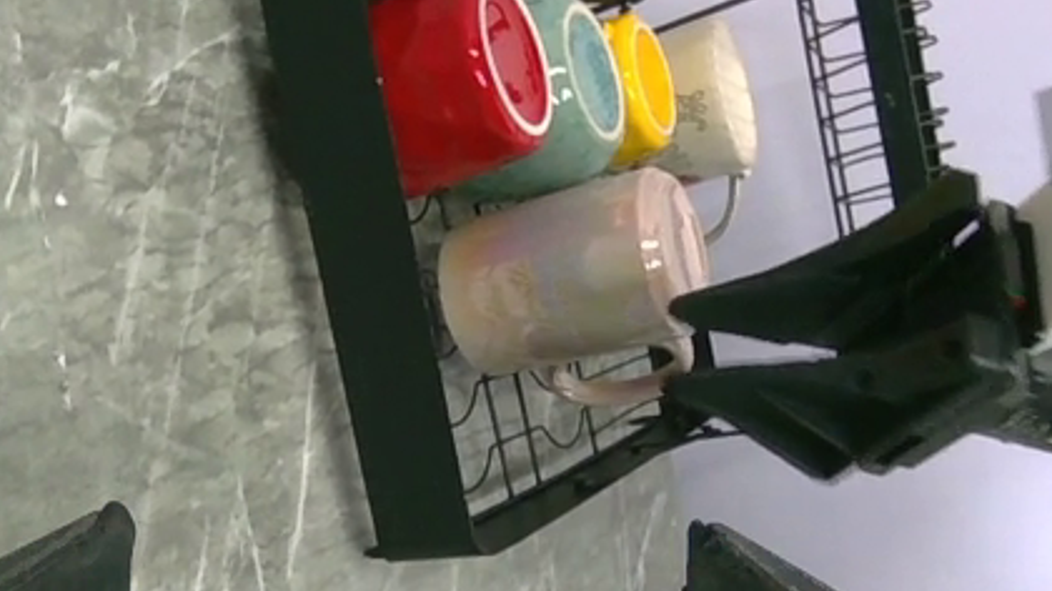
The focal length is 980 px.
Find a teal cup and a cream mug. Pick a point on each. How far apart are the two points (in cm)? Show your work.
Teal cup: at (584, 133), depth: about 48.8 cm
Cream mug: at (567, 276), depth: about 46.5 cm
Gap across the image: about 7.6 cm
Depth gap = 48.8 - 46.5 = 2.3 cm
Distance = sqrt(gap across the image^2 + depth gap^2) = sqrt(7.6^2 + 2.3^2) = 7.9 cm
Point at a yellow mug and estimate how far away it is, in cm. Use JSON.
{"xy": [639, 58], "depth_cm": 57.0}
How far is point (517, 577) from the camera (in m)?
0.58
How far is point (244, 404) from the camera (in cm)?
40.9
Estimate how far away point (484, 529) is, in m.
0.47
